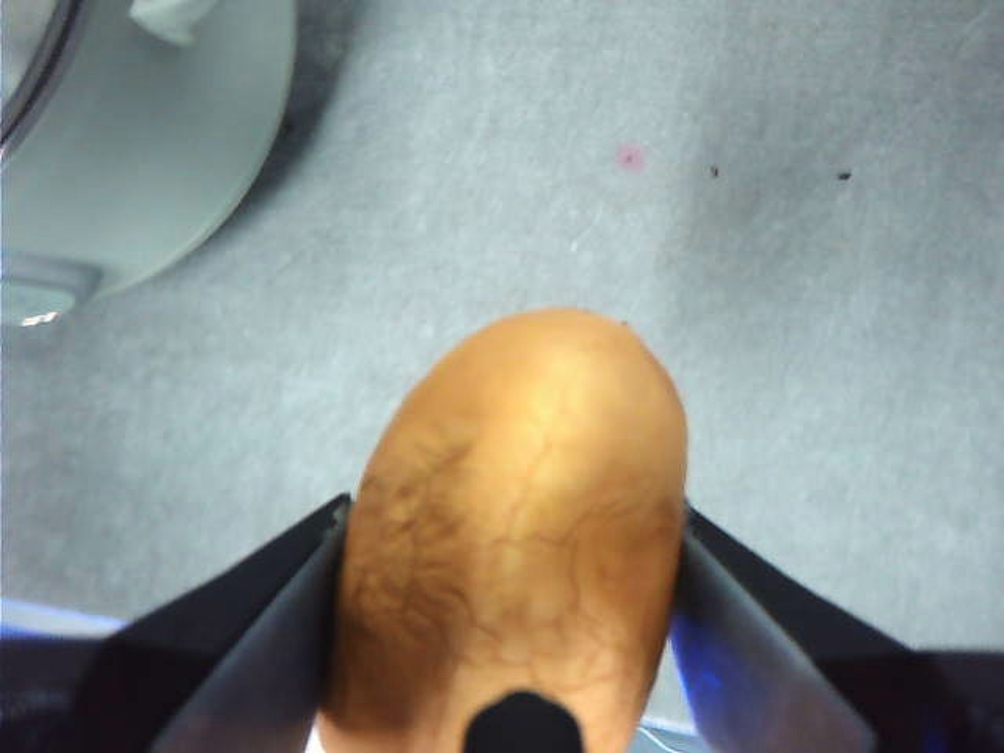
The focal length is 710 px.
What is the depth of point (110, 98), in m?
0.224
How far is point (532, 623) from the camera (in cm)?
8.8
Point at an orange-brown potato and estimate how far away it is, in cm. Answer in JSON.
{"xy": [518, 516], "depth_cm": 9.0}
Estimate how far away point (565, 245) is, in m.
0.320
